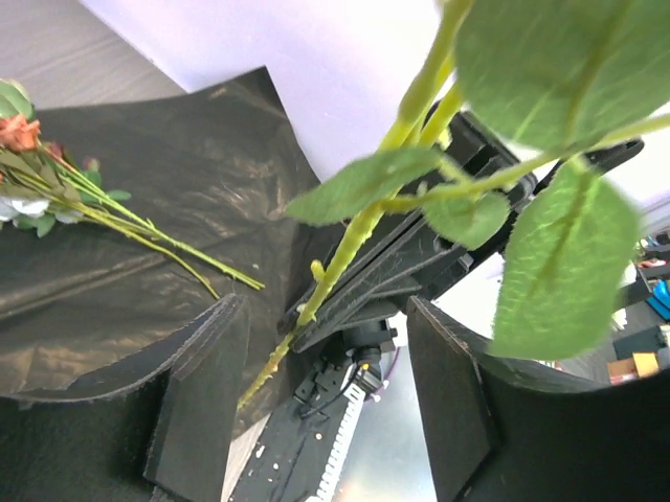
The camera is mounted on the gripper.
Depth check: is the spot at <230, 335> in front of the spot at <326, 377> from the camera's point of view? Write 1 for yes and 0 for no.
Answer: 1
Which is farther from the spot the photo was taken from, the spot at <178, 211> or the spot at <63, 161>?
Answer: The spot at <178, 211>, by depth.
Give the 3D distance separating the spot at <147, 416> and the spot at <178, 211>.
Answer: About 59 cm, straight-line.
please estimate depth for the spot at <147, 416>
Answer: That's 6 cm.
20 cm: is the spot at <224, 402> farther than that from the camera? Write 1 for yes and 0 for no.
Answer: 0
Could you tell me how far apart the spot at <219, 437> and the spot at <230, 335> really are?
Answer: I'd say 3 cm.
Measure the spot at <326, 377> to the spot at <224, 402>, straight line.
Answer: Just about 53 cm.
